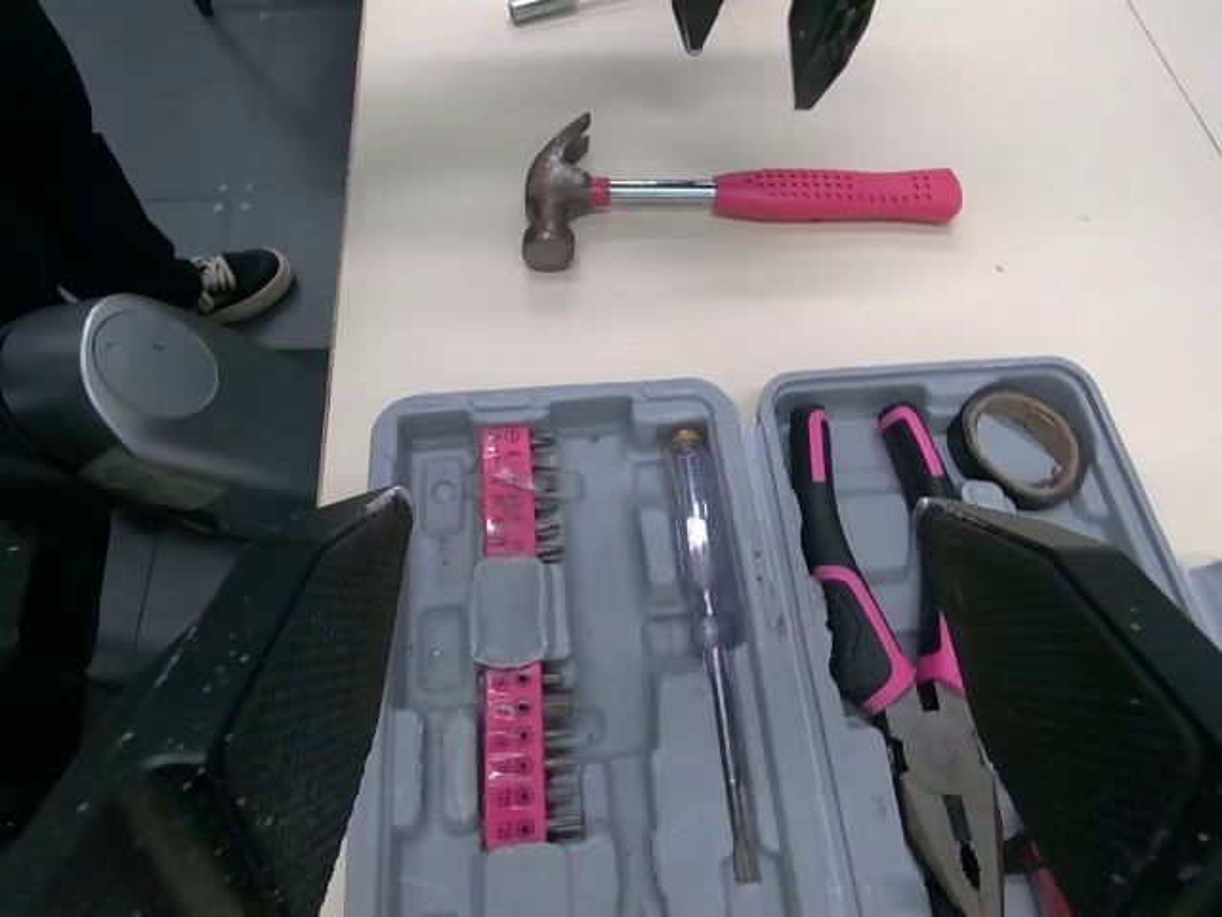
Q: How far should the jaws open to grab the dark tape roll seen at (1028, 411)?
a) 2 cm
b) 5 cm
A: b) 5 cm
Q: the depth at the case seen at (613, 616)?
a) 14 cm
b) 23 cm
A: b) 23 cm
